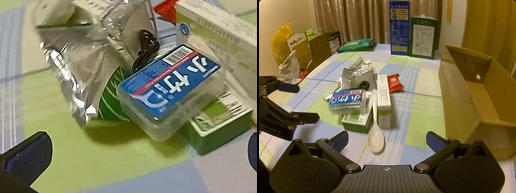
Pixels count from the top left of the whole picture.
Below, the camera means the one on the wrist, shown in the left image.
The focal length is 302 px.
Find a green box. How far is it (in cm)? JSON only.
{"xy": [218, 127], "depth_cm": 23.6}
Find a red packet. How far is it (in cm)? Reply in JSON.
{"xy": [165, 7], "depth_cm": 38.6}
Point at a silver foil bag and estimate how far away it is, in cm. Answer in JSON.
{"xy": [85, 54], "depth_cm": 30.2}
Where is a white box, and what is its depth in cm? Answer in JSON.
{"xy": [230, 46], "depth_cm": 27.1}
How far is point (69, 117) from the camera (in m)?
0.292
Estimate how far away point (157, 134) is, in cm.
22.2
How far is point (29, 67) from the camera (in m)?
0.349
